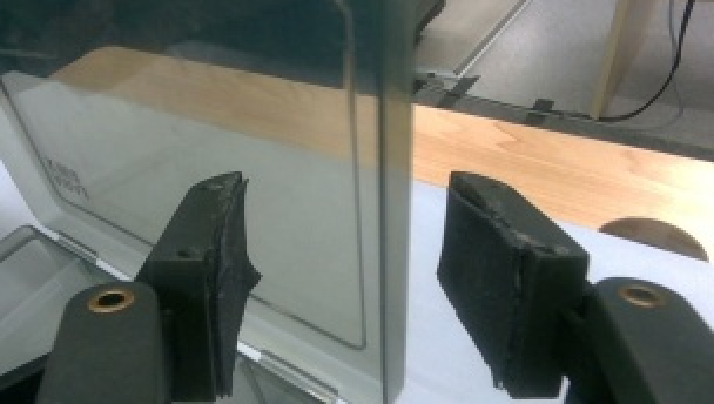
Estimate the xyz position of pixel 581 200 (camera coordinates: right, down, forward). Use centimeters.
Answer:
(12.5, 0.0, 29.9)

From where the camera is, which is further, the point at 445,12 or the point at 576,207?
the point at 445,12

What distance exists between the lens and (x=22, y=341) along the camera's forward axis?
0.196m

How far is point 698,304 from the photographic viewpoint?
0.218 meters

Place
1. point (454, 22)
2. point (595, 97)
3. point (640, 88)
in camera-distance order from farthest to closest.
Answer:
point (454, 22), point (640, 88), point (595, 97)

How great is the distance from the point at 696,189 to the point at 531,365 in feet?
0.889

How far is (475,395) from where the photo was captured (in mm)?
197

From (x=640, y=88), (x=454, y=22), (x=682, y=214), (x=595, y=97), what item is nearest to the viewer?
(x=682, y=214)

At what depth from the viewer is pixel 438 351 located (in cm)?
21.2

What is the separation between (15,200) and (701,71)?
1.864 metres

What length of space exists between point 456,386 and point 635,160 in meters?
0.199

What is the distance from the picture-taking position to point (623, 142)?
4.689 ft

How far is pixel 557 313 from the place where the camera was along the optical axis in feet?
0.252

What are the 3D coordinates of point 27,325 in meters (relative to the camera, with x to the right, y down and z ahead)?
(-0.136, 0.051, 0.196)

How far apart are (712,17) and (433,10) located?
939mm

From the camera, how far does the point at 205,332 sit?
0.243 ft

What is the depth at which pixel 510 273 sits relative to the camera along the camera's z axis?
79 millimetres

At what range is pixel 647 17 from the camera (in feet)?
5.353

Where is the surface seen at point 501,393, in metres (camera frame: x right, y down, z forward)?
(0.054, 0.073, 0.196)

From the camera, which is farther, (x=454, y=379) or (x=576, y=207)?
(x=576, y=207)

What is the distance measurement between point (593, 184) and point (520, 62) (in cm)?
159.1

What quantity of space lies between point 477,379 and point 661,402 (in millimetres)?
156
